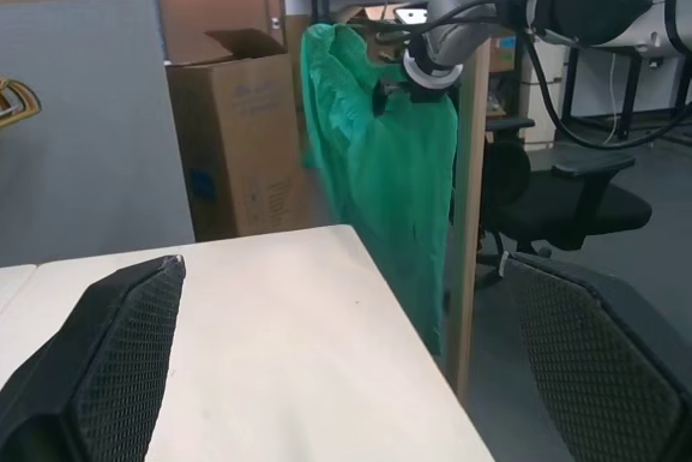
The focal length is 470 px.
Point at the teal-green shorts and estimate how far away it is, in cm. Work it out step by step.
Pixel: (386, 177)
Edges: (327, 193), (452, 185)
Size in the image = √((452 - 327)² + (193 - 185)²) = 125 px
True size ≈ 17.4 cm
Distance from the camera = focal length · true size / size in the image = 470 · 17.4 / 125 = 65.4 cm
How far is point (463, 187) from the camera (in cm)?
72.6
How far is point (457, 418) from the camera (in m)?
0.285
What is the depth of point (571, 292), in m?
0.079
